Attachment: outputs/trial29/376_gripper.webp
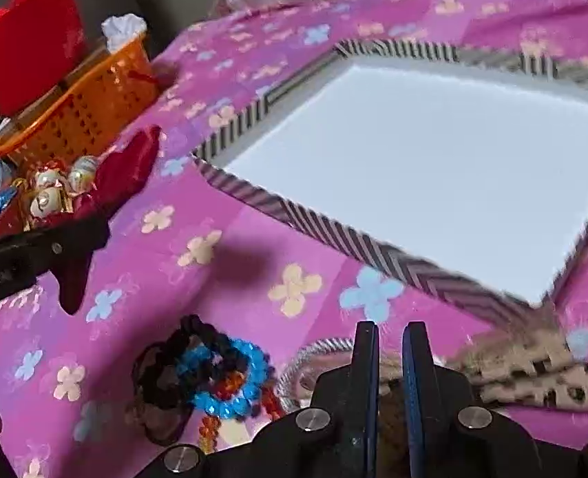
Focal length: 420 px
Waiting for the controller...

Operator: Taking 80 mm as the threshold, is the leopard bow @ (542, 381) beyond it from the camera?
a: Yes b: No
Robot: a
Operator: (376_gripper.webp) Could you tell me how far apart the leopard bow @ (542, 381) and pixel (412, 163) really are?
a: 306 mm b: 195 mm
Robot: b
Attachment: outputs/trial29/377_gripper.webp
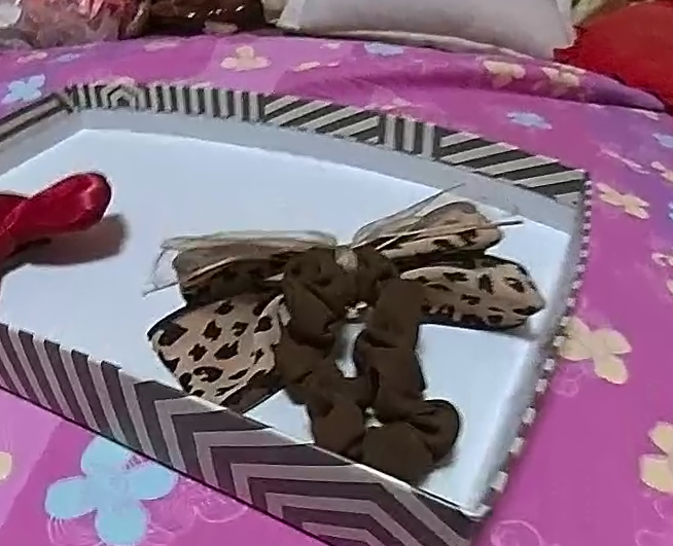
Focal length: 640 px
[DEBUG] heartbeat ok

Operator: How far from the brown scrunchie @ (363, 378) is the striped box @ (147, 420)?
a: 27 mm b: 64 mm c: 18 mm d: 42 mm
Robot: b
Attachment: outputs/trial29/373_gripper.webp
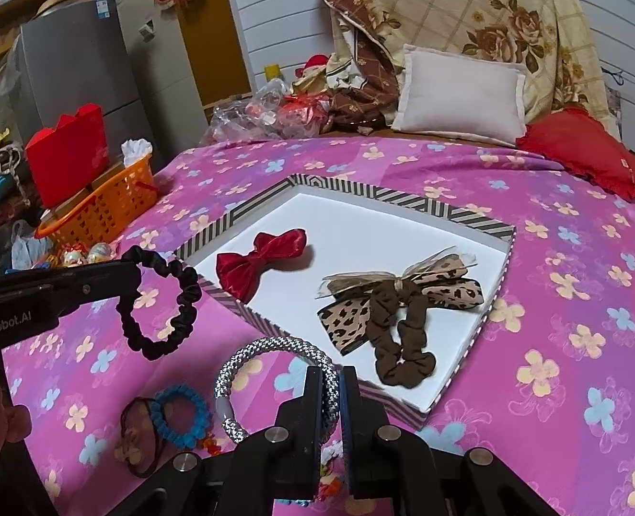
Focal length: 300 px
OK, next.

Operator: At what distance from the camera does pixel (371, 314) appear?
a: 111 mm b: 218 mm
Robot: b
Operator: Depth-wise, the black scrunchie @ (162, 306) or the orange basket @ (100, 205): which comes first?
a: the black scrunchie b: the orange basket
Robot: a
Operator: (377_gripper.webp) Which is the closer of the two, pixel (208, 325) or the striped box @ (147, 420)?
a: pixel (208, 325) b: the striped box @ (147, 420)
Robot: b
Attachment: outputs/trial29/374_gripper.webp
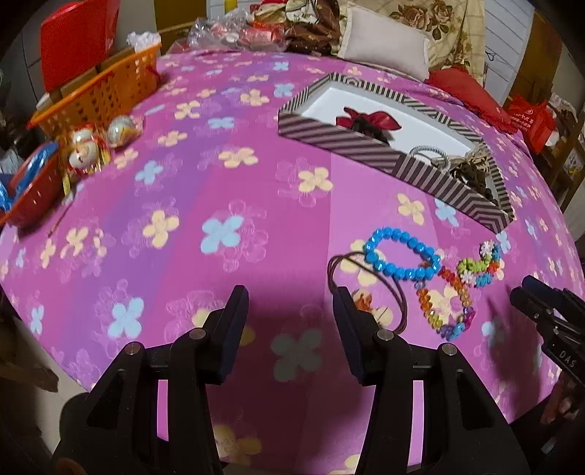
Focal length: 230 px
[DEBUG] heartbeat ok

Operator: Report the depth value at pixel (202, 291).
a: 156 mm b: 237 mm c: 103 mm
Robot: a
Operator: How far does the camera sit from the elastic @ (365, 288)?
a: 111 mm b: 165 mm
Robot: b
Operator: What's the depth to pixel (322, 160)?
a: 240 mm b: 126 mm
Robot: a
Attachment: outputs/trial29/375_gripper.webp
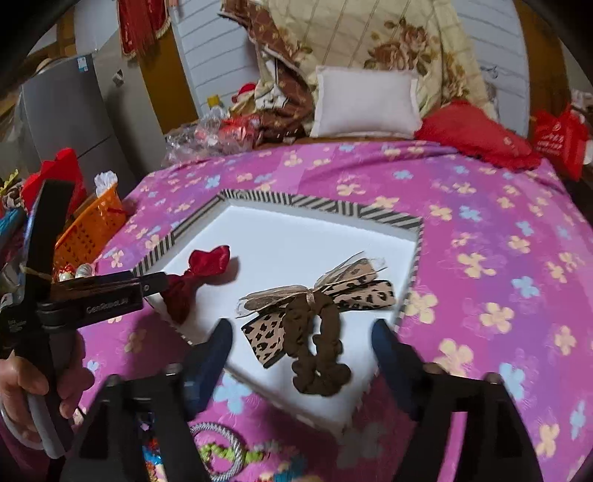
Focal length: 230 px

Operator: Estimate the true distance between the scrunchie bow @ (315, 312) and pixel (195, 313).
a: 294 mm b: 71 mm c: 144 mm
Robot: c
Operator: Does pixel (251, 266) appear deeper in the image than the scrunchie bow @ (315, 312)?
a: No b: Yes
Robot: b
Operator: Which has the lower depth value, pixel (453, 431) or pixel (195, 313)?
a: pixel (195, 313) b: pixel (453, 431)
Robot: b
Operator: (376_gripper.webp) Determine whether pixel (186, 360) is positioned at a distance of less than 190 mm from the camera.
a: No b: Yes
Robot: a
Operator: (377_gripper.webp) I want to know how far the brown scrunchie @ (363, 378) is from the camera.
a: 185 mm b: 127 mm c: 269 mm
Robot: a
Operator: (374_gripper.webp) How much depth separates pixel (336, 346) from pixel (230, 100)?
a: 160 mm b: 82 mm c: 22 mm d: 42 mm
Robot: a
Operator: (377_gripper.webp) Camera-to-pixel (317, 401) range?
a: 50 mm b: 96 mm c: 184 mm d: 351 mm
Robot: c
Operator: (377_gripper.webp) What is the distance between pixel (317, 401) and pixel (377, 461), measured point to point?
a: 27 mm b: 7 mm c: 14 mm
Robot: a
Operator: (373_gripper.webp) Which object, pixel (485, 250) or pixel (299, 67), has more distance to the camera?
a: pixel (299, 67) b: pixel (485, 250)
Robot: a
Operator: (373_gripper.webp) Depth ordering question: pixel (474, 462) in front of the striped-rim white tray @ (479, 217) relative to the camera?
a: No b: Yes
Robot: b
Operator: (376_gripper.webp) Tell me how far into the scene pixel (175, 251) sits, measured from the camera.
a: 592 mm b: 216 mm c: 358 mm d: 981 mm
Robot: c
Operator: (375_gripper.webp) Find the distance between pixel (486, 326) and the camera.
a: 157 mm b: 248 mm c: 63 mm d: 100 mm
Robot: a
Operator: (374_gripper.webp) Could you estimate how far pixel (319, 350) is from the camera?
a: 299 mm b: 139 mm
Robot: b
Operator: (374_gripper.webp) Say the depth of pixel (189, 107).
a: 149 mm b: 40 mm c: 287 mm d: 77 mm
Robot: c
